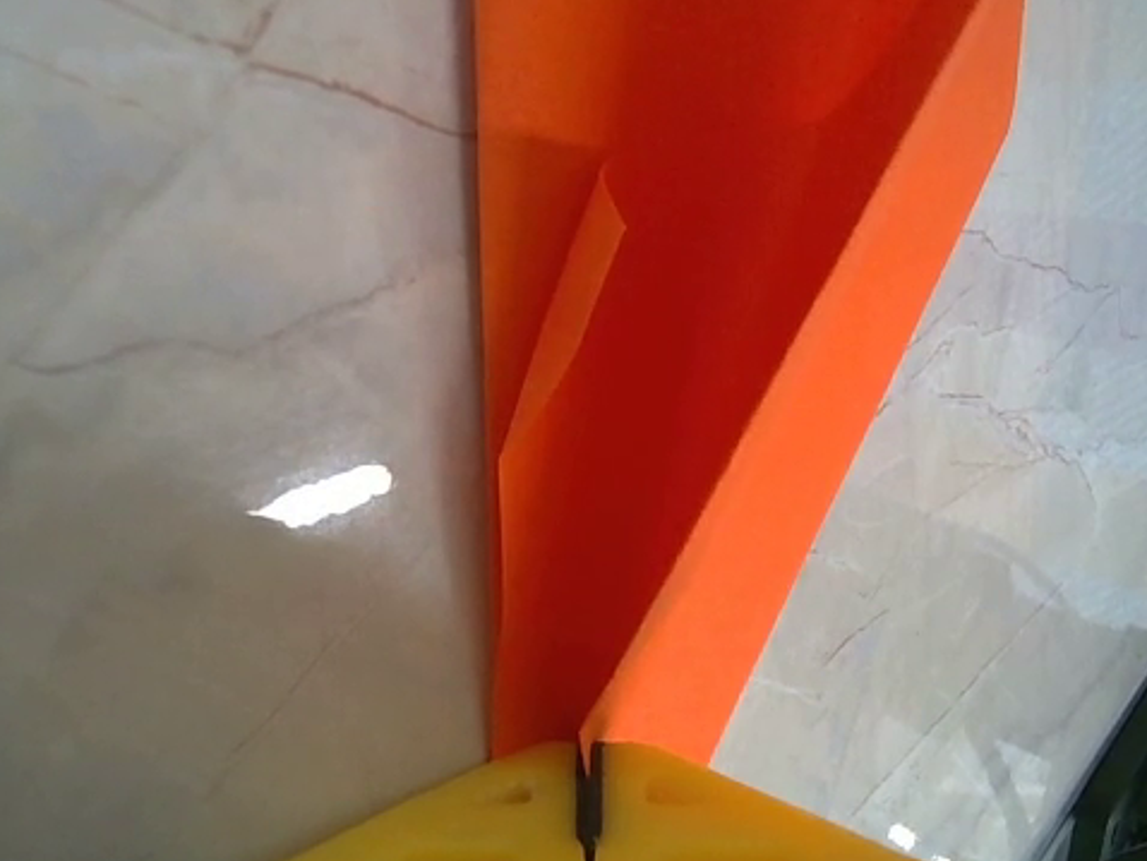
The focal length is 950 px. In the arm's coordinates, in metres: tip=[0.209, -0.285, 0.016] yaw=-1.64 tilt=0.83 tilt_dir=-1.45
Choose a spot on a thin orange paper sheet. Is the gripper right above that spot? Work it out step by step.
Thin orange paper sheet: at (747, 65)
Spot straight below the gripper: (564, 781)
Gap right in the image ~ 0.014 m
Gap up in the image ~ 0.068 m
Image right, in the arm's axes = (cos(yaw), sin(yaw)) = (cos(-1.64), sin(-1.64)) = (-0.069, -0.998)
Image up, in the arm's axes = (-sin(yaw), cos(yaw)) = (0.998, -0.069)
Move = gap right * image right + gap up * image up = 0.014 * (-0.069, -0.998) + 0.068 * (0.998, -0.069) = (0.067, -0.019) m
New position = tip + move = (0.209, -0.285) + (0.067, -0.019) = (0.276, -0.304) m
Length of the move = sqrt(0.067**2 + (-0.019)**2) = 0.070 m
Lined up (within 0.02 m)? 0.070 >= 0.02, so no
